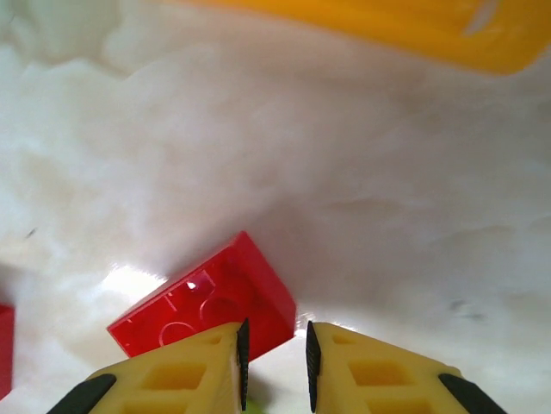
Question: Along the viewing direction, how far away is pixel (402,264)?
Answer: about 11.3 cm

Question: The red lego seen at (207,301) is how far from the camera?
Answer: about 10.4 cm

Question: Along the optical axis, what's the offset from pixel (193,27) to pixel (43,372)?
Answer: about 2.8 cm

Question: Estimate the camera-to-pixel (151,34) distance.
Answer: about 10.7 cm

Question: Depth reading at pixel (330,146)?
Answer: about 10.8 cm

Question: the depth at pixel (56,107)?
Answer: about 11.4 cm

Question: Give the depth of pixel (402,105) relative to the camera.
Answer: about 10.4 cm

